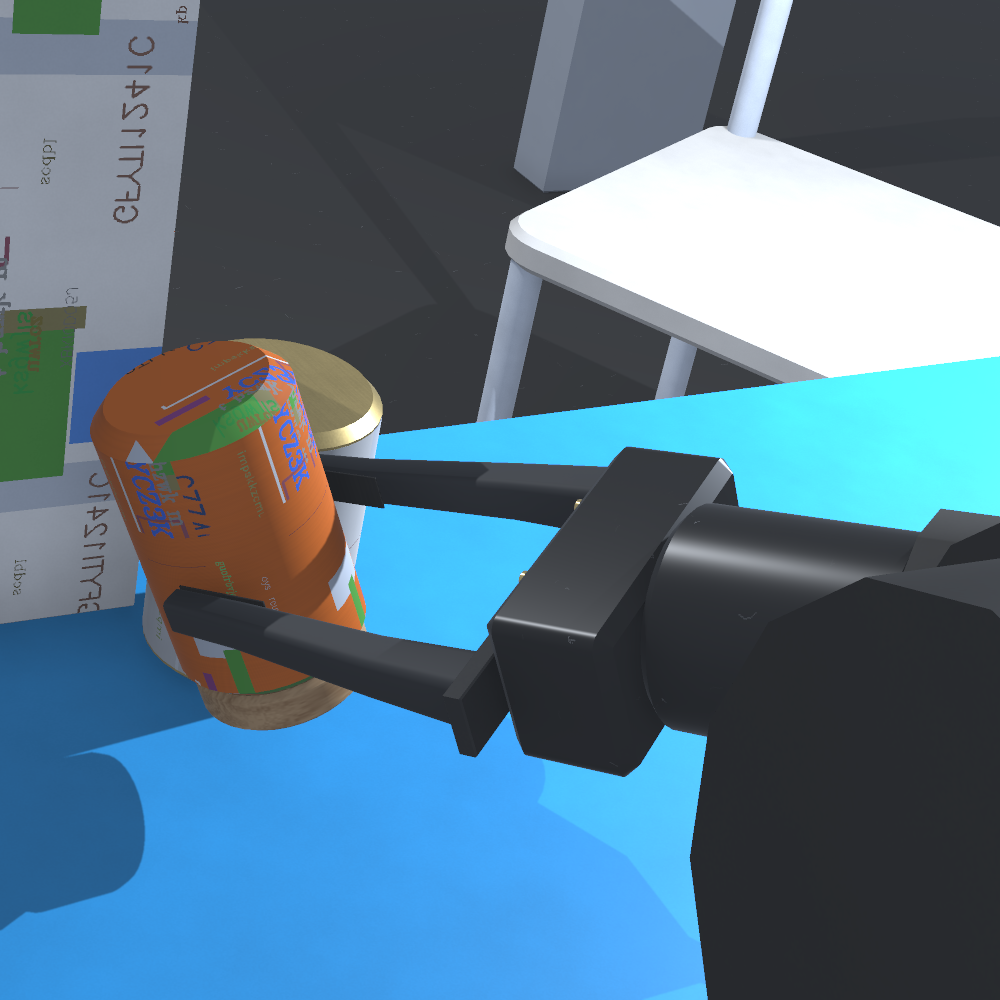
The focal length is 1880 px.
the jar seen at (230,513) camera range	55 cm.
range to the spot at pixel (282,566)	57 cm.
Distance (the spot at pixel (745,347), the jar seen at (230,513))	89 cm.
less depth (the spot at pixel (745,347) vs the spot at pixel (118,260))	The spot at pixel (118,260).
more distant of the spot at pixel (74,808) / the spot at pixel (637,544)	The spot at pixel (74,808).
